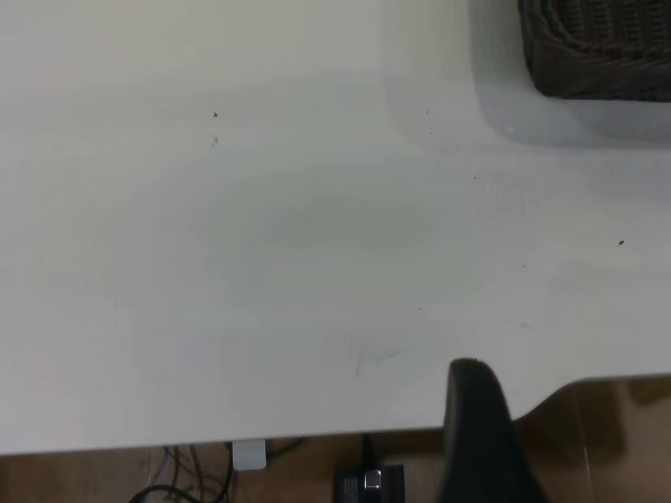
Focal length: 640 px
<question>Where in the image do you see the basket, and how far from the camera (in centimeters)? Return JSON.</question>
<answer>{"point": [598, 47], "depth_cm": 37.2}</answer>
